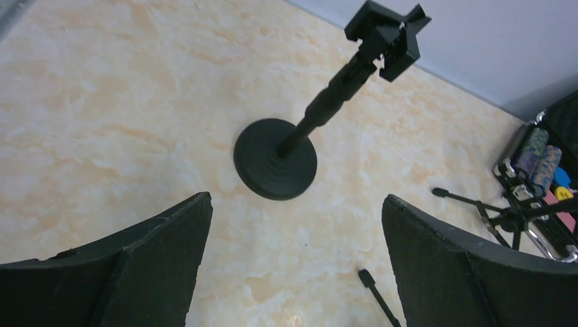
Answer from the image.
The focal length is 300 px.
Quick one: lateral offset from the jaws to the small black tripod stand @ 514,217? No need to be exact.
33 centimetres to the right
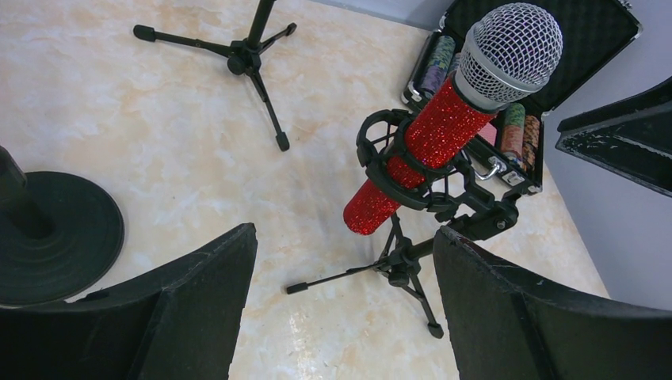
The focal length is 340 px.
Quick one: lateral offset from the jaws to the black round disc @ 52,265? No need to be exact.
22 centimetres to the left
